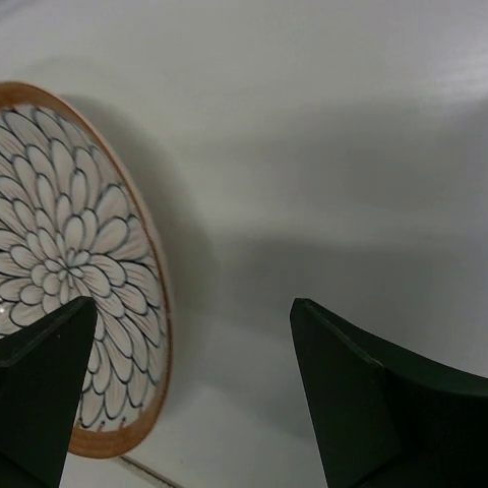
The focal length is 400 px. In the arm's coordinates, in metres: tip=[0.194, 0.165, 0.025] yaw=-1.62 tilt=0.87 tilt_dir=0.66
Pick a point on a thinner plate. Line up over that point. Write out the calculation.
Thinner plate: pixel (44, 221)
Spot straight below the gripper: (239, 283)
Offset right in the picture ≈ -0.135 m
Offset up in the picture ≈ 0.016 m
Picture right, in the arm's axes = (cos(yaw), sin(yaw)) = (cos(-1.62), sin(-1.62)) = (-0.049, -0.999)
Picture up, in the arm's axes = (-sin(yaw), cos(yaw)) = (0.999, -0.049)
Move = offset right × picture right + offset up × picture up = -0.135 × (-0.049, -0.999) + 0.016 × (0.999, -0.049) = (0.023, 0.134) m
New position = tip + move = (0.194, 0.165) + (0.023, 0.134) = (0.217, 0.299) m
Distance to move = √(0.023² + 0.134²) = 0.136 m
Lined up already (within 0.02 m)? 0.136 ≥ 0.02, so no
